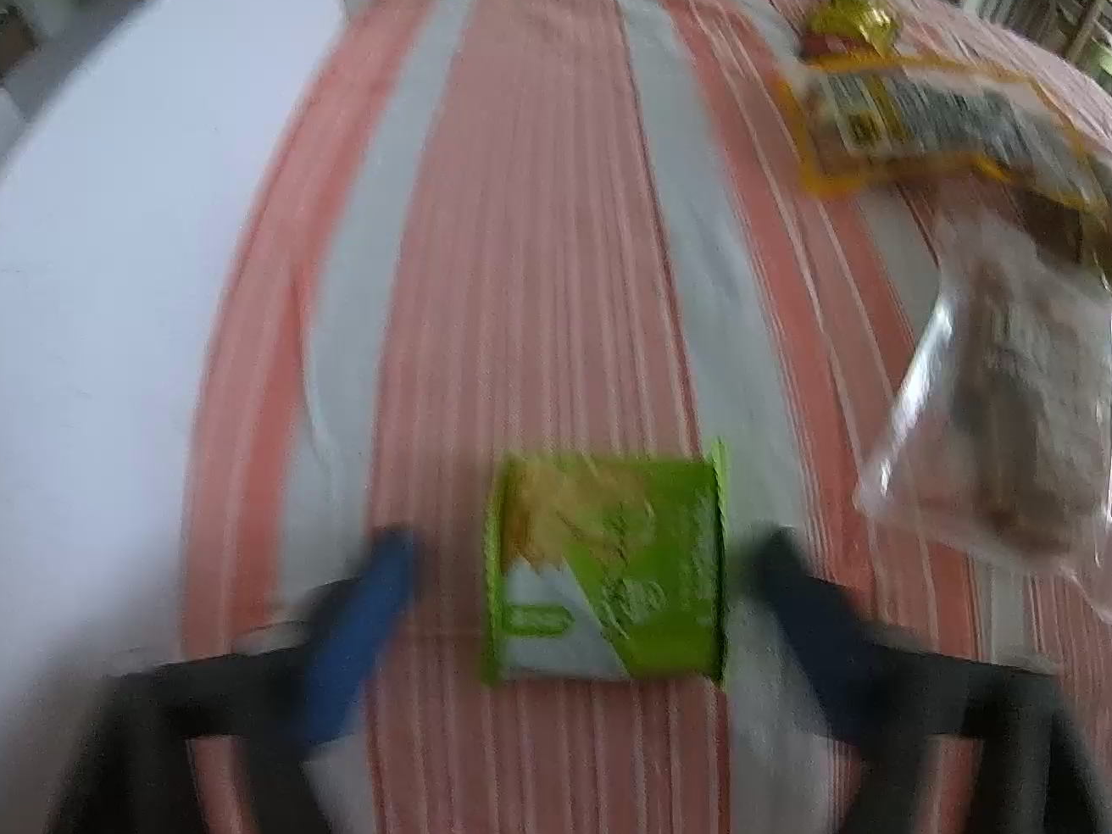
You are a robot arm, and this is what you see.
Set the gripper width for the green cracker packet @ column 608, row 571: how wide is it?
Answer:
Around 5.1 centimetres.
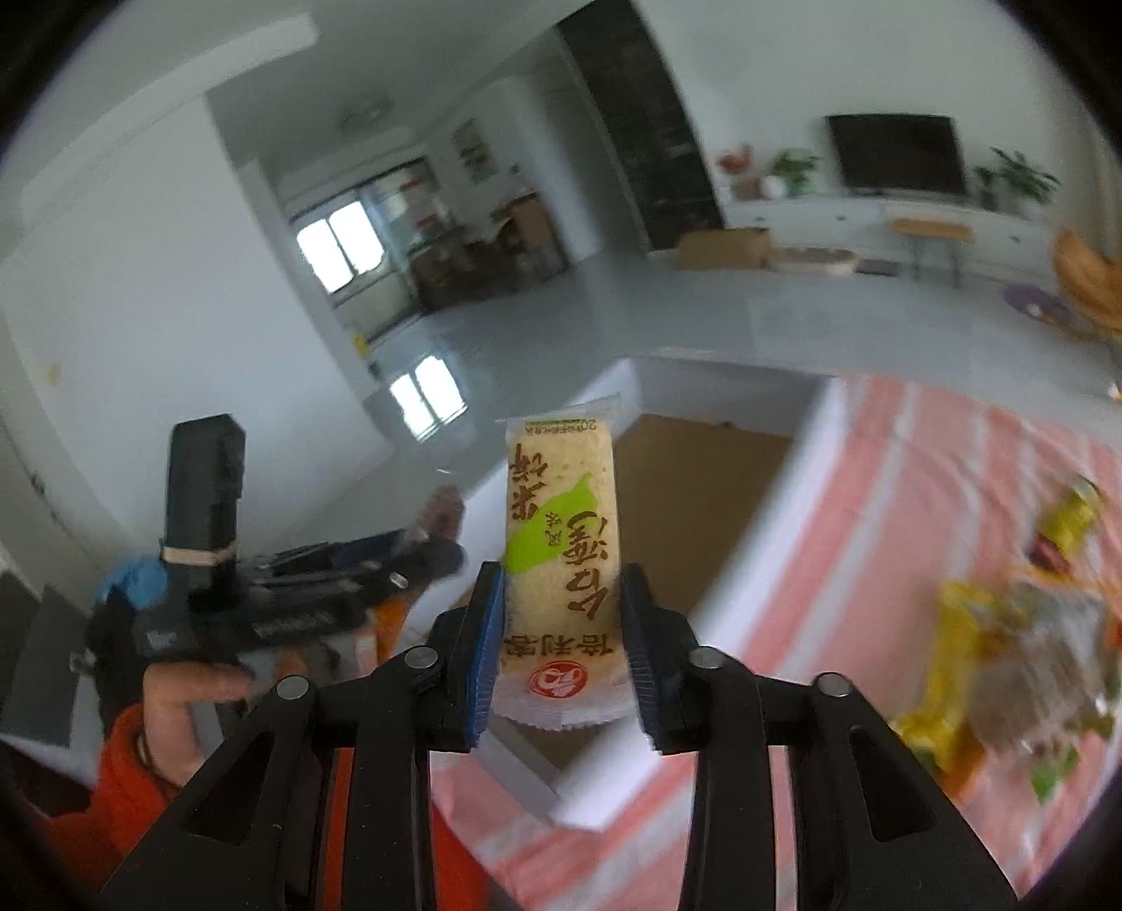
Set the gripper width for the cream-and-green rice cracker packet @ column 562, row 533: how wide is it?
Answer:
Around 3.1 centimetres.
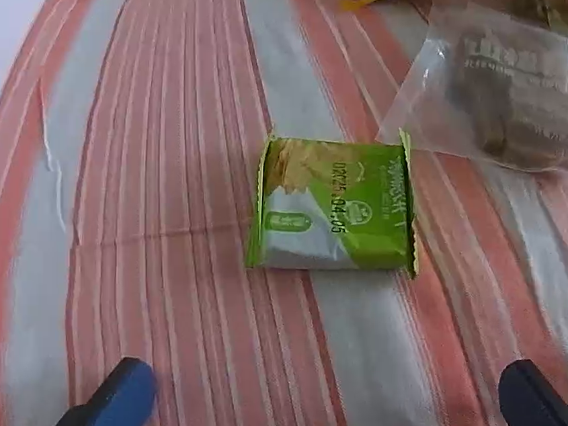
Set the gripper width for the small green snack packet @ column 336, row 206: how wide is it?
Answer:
Around 5.2 centimetres.
